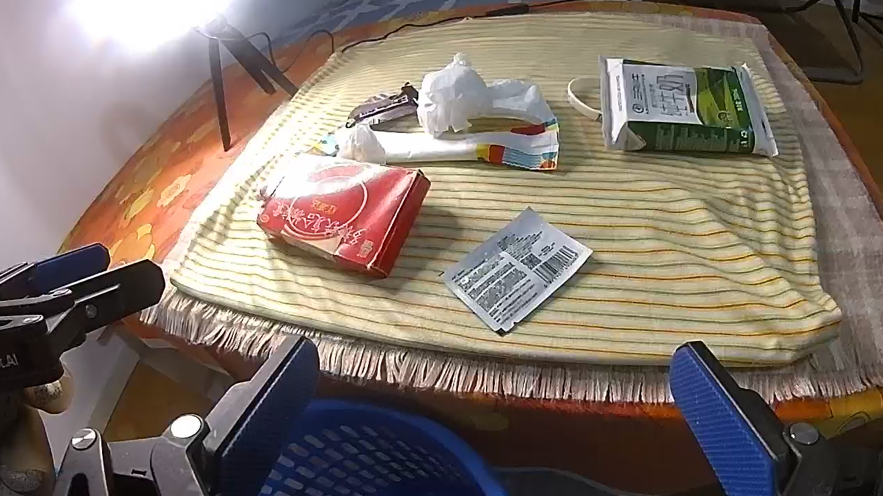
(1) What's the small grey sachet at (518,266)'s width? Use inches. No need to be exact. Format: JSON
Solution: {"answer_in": 3}
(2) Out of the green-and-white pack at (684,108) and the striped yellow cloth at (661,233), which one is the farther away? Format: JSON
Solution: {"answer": "green-and-white pack"}
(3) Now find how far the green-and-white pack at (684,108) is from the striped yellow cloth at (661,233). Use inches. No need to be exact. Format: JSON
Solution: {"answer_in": 5}
